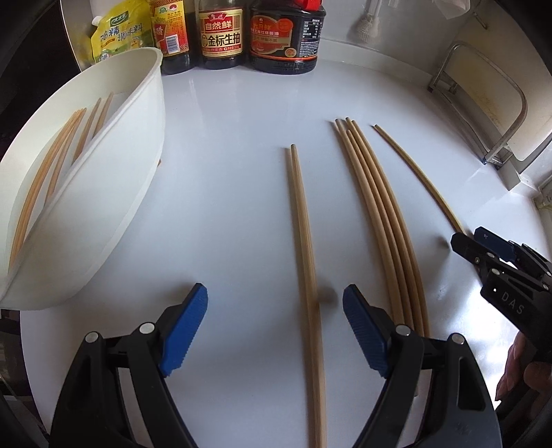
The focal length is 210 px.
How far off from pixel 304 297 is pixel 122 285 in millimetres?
124

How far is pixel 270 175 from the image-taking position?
0.514 feet

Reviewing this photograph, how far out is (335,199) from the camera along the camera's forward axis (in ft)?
0.50

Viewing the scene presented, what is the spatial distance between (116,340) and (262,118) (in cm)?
20.6

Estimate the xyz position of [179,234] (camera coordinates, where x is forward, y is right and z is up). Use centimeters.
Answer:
(13.3, -6.5, -0.2)

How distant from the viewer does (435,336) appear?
0.11 meters

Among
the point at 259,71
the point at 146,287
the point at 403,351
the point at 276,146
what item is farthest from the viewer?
the point at 259,71

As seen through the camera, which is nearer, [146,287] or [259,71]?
[146,287]

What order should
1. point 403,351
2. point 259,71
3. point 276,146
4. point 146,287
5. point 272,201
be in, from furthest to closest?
point 259,71 → point 276,146 → point 272,201 → point 146,287 → point 403,351

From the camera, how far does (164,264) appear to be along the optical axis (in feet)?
0.41

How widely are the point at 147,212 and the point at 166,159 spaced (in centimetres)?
5.3

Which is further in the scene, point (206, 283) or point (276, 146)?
point (276, 146)

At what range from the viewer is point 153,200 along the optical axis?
142 mm

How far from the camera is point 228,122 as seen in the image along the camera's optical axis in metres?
0.18

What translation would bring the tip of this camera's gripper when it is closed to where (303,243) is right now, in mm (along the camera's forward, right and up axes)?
(6, 18, 27)

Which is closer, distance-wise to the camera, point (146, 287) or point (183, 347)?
point (183, 347)

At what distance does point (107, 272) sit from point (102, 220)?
5.3 cm

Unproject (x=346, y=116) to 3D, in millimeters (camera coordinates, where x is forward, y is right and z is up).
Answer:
(191, 75, 120)

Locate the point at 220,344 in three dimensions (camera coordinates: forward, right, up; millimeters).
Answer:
(108, -32, -66)

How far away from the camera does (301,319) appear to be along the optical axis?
4.64 inches

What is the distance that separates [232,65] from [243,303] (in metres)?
0.31

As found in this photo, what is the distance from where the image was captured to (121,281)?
0.12 meters

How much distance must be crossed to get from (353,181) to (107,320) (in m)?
0.22

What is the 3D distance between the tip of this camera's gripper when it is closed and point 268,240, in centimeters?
2.9

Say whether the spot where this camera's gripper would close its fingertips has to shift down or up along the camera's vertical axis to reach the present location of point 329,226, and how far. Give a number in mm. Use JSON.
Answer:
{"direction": "up", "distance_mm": 38}

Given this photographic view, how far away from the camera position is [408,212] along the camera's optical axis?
0.15m

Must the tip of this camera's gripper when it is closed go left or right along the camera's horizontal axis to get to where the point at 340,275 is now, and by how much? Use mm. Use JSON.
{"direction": "right", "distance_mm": 42}
